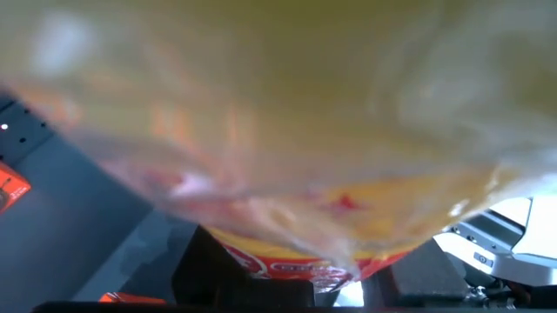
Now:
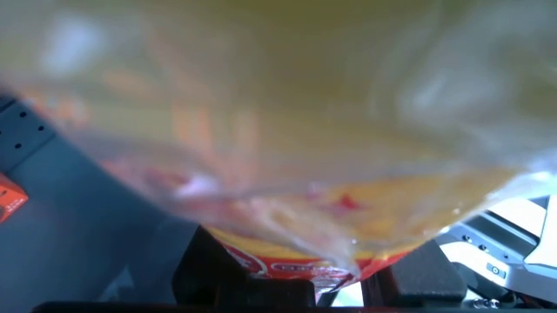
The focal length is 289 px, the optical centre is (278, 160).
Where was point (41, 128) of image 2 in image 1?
[43, 124]
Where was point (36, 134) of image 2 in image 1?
[38, 130]
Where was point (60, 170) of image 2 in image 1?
[61, 163]
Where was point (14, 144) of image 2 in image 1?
[19, 139]
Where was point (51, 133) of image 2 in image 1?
[51, 130]
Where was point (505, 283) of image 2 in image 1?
[491, 271]
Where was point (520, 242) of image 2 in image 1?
[507, 232]
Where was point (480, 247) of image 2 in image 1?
[468, 238]
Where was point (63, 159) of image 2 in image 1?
[64, 153]
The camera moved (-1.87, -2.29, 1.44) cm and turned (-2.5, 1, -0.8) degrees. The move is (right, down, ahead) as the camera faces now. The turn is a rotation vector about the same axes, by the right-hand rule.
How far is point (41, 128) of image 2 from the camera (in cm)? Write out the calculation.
Same point in image 1: (43, 124)
Lens distortion: small
Without the rotation = (43, 124) rotated by (2.5, -1, 0.8) degrees = (33, 107)
Disparity in y = 107 - 128 = -21 px
Pixels from centre = 107 - 160 = -53 px
Depth = (focal length × move down - pixels from centre × move ahead) / disparity = (289 × (-2.29) - (-53) × 1.44) / (-21) = (-661.81 - (-76.32)) / (-21) = -585.49 / (-21) = 27.9 cm
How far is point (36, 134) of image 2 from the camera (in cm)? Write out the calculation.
Same point in image 1: (38, 130)
Lens distortion: small
Without the rotation = (38, 130) rotated by (2.5, -1, 0.8) degrees = (28, 113)
Disparity in y = 113 - 134 = -21 px
Pixels from centre = 113 - 160 = -47 px
Depth = (focal length × move down - pixels from centre × move ahead) / disparity = (289 × (-2.29) - (-47) × 1.44) / (-21) = (-661.81 - (-67.68)) / (-21) = -594.13 / (-21) = 28.3 cm
